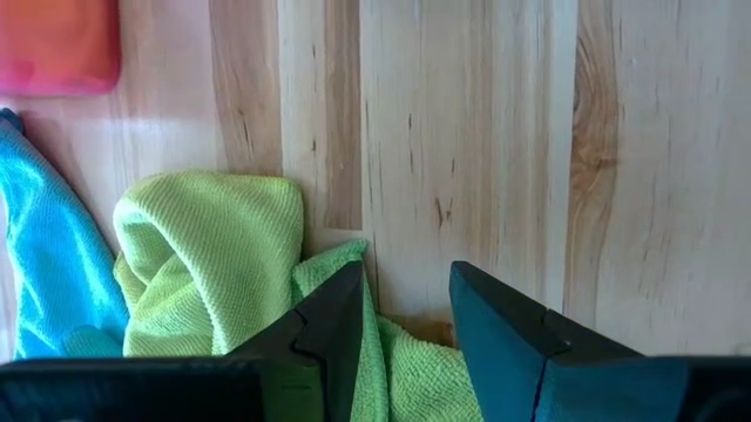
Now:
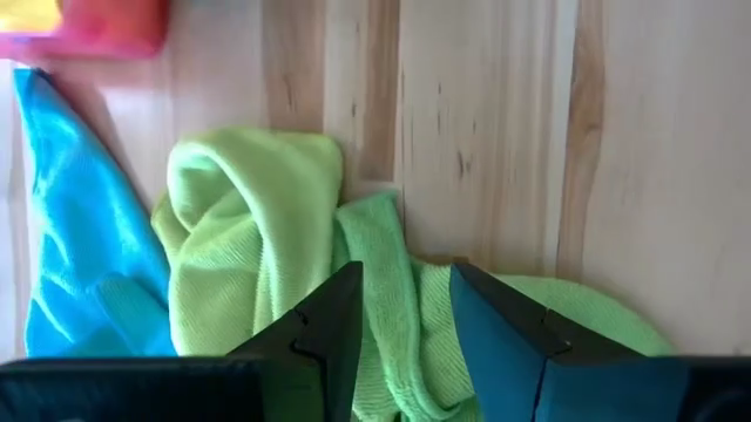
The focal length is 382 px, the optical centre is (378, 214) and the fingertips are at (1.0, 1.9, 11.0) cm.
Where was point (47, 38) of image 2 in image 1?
out of view
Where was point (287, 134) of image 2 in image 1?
[239, 178]
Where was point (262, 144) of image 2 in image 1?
[207, 193]
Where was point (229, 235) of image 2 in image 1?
[176, 298]
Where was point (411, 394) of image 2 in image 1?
out of view
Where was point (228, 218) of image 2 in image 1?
[181, 275]
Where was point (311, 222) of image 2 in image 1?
[264, 282]
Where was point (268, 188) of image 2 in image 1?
[213, 246]
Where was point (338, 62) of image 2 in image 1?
[294, 93]
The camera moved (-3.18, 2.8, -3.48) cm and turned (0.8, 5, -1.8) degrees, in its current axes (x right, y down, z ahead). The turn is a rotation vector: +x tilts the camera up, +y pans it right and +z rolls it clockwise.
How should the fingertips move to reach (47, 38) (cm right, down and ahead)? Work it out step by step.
Match in image 1: out of view, so can't triangulate
Depth by eye ≈ 21.3 cm
Right of the camera ≈ -18.7 cm
Down from the camera ≈ -10.0 cm
Offset = (right, down, depth) − fingertips = (-18.7, -10.0, 21.3) − (1.0, 1.9, 11.0) = (-19.7, -11.9, 10.3) cm
Between the fingers? no
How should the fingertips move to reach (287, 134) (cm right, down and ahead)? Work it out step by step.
Match in image 1: (239, 178)
Lens distortion: small
With the camera's turn undone = (239, 178) rotated by (-0.8, -5, 1.8) degrees = (201, 177)
Parallax in x = 201 − 287 = -86 px
Pixels from centre = 201 − 378 = -177 px
Depth = (focal length × move right − pixels from centre × move ahead) ÷ parallax = (382 × (-3.18) − (-177) × (-3.48)) ÷ (-86) = (-1214.76 − 615.96) ÷ (-86) = -1830.72 ÷ (-86) = 21.3 cm
Right of the camera = (x − centre x) × depth ÷ focal length = (287 − 378) × 21.3 ÷ 382 = -5.1 cm
Down from the camera = (y − centre y) × depth ÷ focal length = (134 − 214) × 21.3 ÷ 382 = -4.5 cm
Offset = (right, down, depth) − fingertips = (-5.1, -4.5, 21.3) − (1.0, 1.9, 11.0) = (-6.1, -6.4, 10.3) cm
Between the fingers? no
